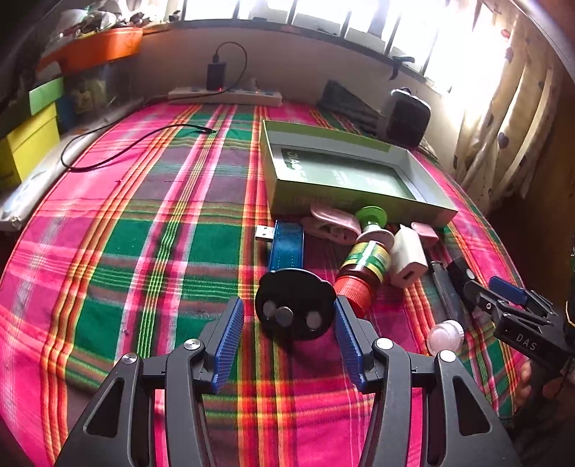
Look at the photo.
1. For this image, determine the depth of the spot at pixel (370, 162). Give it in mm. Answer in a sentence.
From the lens, the spot at pixel (370, 162) is about 308 mm away.
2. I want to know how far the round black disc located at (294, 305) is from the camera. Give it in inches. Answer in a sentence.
The round black disc located at (294, 305) sits 4.5 in from the camera.
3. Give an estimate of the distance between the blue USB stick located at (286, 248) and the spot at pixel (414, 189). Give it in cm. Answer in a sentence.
The spot at pixel (414, 189) lies at a distance from the blue USB stick located at (286, 248) of about 26.1 cm.
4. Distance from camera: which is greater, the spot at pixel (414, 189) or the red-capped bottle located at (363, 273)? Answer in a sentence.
Comparing how far the spot at pixel (414, 189) and the red-capped bottle located at (363, 273) are from the camera, the farther is the spot at pixel (414, 189).
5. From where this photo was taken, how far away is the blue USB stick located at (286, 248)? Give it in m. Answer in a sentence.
The distance between the lens and the blue USB stick located at (286, 248) is 0.149 m.
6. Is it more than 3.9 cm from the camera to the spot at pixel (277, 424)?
yes
